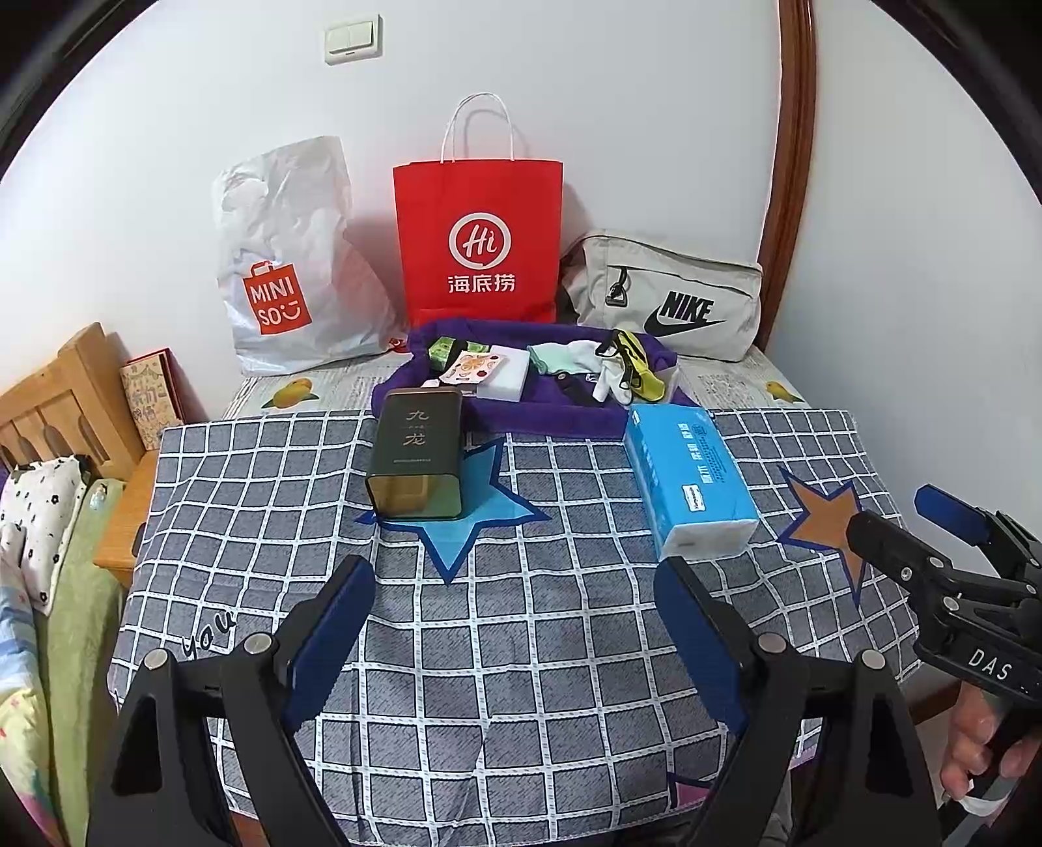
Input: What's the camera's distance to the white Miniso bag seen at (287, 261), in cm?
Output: Its depth is about 39.2 centimetres.
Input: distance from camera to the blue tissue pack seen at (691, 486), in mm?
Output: That's 313 millimetres.
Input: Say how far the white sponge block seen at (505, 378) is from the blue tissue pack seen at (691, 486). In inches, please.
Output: Roughly 9.5 inches.
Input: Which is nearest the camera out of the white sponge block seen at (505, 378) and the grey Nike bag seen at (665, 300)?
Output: the white sponge block
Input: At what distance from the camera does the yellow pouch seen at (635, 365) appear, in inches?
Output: It's roughly 17.5 inches from the lens.
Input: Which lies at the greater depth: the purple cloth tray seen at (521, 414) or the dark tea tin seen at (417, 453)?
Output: The purple cloth tray sits farther back.
